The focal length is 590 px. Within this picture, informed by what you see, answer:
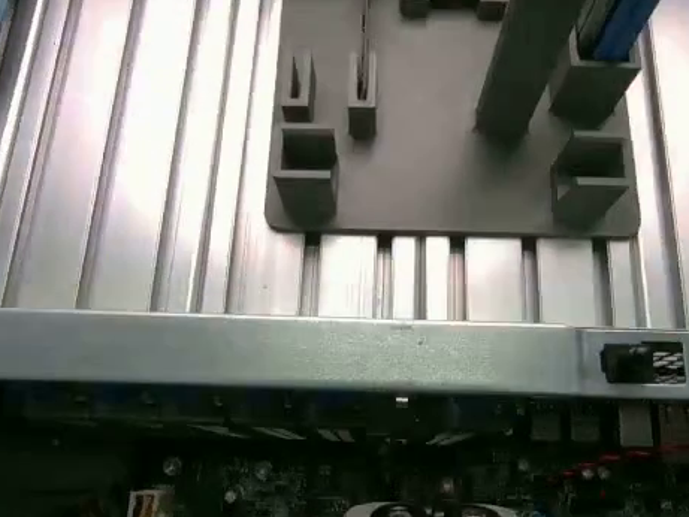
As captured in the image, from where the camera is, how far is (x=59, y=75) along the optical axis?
0.373 m

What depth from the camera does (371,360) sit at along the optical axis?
133 millimetres

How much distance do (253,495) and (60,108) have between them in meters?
0.253

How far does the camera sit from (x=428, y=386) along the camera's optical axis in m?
0.131

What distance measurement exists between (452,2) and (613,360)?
299mm

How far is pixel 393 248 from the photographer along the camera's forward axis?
325 mm

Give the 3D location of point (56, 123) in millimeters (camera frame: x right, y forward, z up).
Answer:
(-168, 360, 79)

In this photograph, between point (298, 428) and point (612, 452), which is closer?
point (298, 428)

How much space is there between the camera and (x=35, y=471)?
195 mm

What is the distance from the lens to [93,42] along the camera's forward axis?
1.251 ft

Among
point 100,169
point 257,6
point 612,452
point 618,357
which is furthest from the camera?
point 257,6

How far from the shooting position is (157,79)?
37.0 cm

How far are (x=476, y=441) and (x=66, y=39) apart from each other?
341 millimetres

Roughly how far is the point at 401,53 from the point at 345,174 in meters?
0.089

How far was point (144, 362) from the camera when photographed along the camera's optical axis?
0.445 feet

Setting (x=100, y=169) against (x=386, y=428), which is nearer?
(x=386, y=428)

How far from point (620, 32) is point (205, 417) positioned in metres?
0.268

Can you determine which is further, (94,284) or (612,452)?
(94,284)

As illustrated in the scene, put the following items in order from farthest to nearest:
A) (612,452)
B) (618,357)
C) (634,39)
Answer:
(634,39) > (612,452) > (618,357)

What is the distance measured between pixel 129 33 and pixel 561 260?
11.71 inches

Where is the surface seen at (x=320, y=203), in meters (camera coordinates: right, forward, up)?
(-0.012, 0.315, 0.028)

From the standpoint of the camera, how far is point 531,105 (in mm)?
316

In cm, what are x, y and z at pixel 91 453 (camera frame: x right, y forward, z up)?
(-9.8, 23.2, -7.6)
